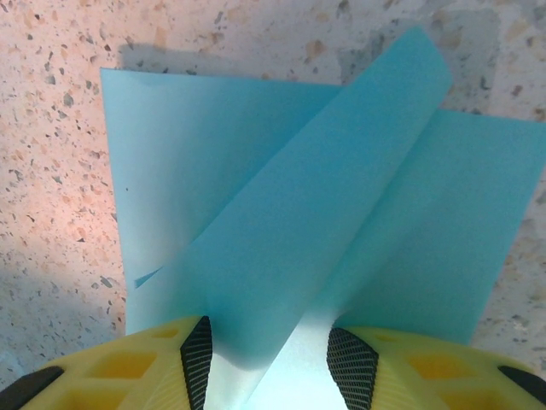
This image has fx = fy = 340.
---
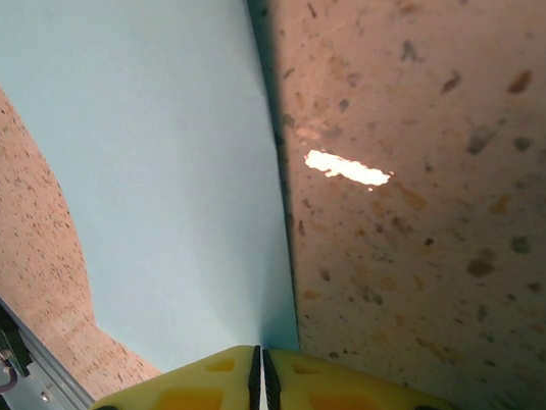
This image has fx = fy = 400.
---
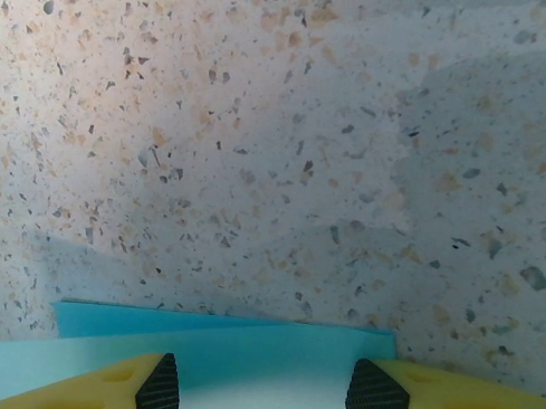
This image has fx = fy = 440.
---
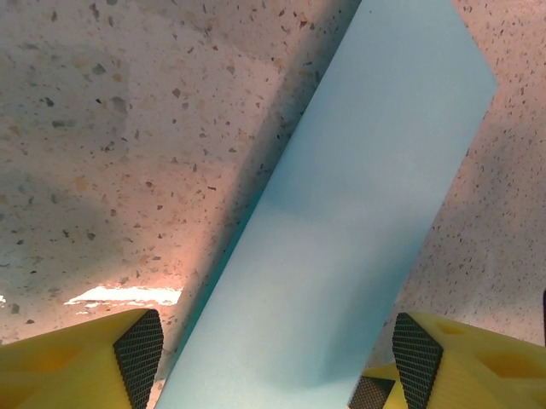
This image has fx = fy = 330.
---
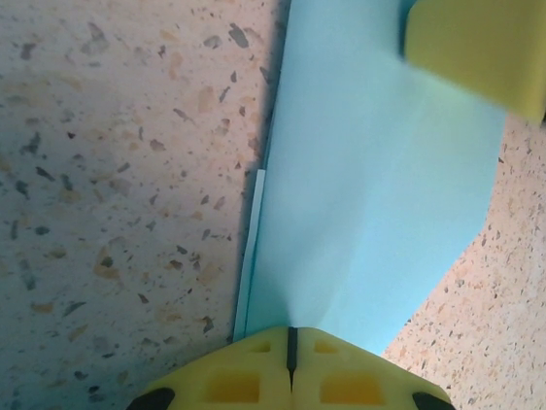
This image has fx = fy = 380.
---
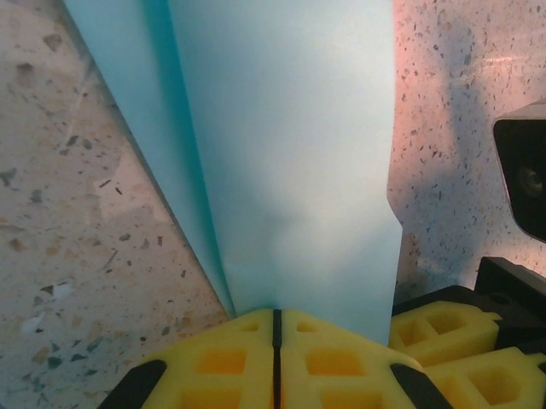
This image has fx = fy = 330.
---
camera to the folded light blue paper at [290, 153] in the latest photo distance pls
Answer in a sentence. The folded light blue paper at [290, 153] in the latest photo sits about 0.087 metres away.
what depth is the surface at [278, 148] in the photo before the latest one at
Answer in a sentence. I'd say 0.085 metres.
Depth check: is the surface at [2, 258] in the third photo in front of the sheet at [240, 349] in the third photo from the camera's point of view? No
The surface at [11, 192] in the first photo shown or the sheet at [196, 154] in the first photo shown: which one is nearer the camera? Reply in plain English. The sheet at [196, 154] in the first photo shown, by the look of it.
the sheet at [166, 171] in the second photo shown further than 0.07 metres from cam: Yes
